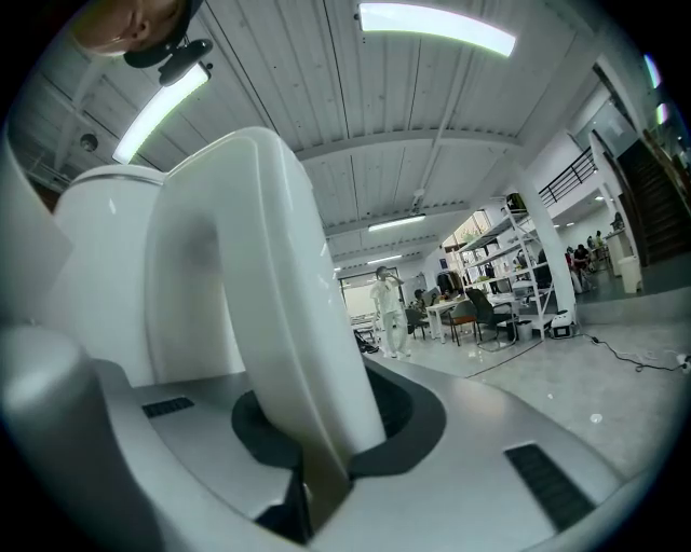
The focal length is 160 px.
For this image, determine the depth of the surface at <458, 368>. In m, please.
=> 1.80
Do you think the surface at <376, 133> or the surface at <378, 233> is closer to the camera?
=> surface at <376, 133>
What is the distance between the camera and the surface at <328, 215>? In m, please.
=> 3.26
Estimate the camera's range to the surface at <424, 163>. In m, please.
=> 2.18
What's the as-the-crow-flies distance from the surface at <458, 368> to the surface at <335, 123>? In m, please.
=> 3.46
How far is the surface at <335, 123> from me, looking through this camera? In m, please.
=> 1.45
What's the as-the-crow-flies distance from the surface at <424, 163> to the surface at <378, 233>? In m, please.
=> 2.26
